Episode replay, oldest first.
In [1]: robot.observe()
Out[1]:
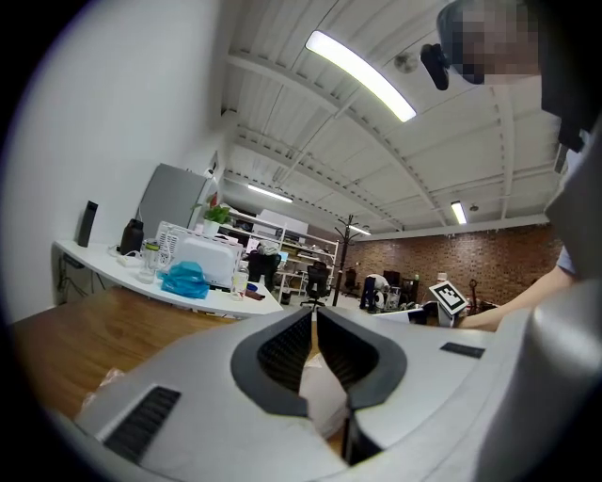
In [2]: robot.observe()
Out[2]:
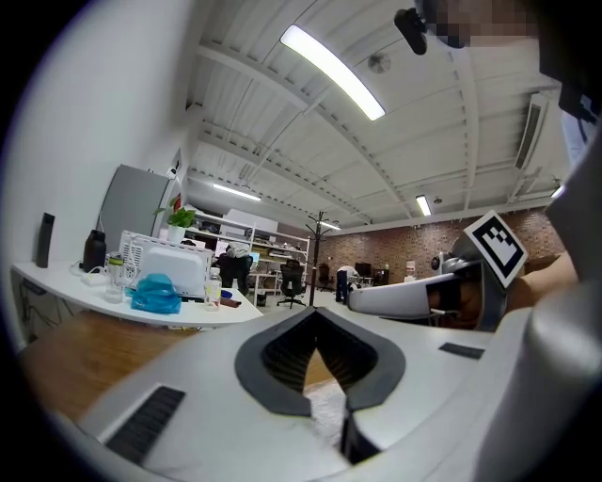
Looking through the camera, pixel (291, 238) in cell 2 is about 13.5ft away.
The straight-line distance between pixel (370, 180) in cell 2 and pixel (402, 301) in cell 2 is 10.0ft.
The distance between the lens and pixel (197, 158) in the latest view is 7.3ft.
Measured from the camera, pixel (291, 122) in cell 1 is 5.5ft away.
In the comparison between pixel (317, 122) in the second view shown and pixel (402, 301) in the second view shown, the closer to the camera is pixel (402, 301) in the second view shown.
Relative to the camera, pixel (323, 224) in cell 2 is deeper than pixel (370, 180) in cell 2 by 5.9ft.
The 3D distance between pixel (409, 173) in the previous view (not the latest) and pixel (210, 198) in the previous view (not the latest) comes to 8.9ft.
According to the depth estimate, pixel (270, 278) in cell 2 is 11.7ft from the camera.
